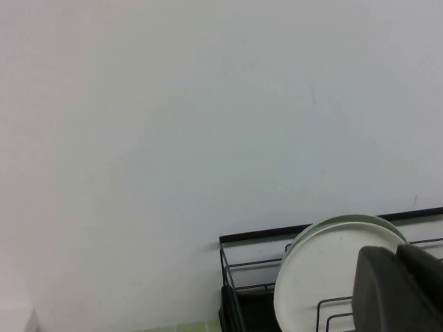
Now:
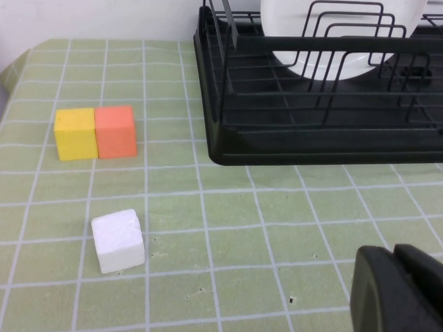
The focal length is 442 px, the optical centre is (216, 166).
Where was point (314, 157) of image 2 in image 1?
out of view
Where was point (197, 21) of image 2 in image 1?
[221, 299]
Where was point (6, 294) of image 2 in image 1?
out of view
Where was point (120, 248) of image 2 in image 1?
out of view
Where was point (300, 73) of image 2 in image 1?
out of view
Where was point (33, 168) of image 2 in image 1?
out of view
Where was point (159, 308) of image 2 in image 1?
out of view
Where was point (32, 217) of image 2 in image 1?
out of view
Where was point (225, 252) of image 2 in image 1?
out of view
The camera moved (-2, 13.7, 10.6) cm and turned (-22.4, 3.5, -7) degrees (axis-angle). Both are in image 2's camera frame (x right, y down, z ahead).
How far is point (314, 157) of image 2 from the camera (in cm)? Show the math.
In image 1: out of view, so can't triangulate
Depth ~ 45.8 cm
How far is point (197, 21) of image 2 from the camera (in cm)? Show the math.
In image 1: (221, 299)
Lens distortion: small
With the camera's turn undone = (221, 299) rotated by (22.4, -3.5, 7) degrees = (189, 121)
Shift in y = 121 - 21 = 100 px
Pixels from centre = 121 - 166 = -45 px
Depth = (focal length * move down - pixels from centre * move ahead) / shift = (442 * 13.7 - (-45) * 10.6) / 100 = (6055.4 - (-477)) / 100 = 6532.4 / 100 = 65.3 cm
